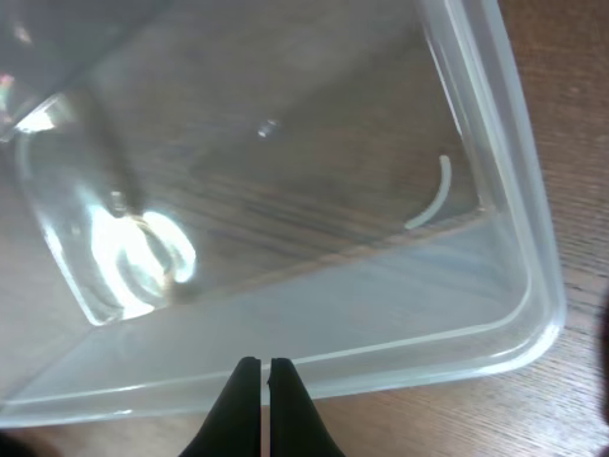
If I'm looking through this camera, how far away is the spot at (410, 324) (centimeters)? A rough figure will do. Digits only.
23
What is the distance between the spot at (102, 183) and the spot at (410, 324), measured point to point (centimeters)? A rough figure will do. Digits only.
21
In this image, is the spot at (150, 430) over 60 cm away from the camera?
No
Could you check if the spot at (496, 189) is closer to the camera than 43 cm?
Yes
